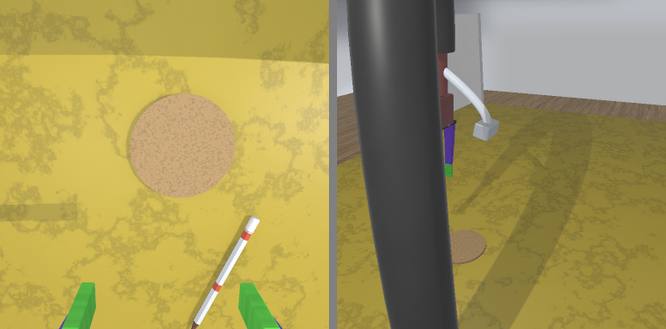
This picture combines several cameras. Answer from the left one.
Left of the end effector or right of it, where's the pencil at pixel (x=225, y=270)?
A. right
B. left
A
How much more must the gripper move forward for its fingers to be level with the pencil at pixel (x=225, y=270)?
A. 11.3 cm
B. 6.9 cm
A
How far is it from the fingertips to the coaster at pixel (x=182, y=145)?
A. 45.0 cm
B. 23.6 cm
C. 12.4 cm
C
